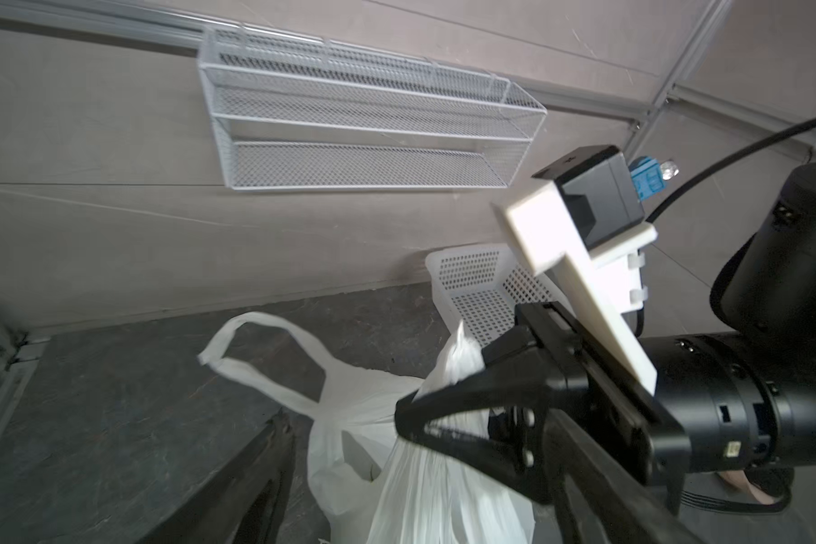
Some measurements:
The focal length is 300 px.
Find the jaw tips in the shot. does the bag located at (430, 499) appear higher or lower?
lower

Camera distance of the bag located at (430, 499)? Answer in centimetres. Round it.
about 15 cm

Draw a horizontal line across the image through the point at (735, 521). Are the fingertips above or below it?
above

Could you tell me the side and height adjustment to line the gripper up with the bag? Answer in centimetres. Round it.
right 1 cm, down 7 cm

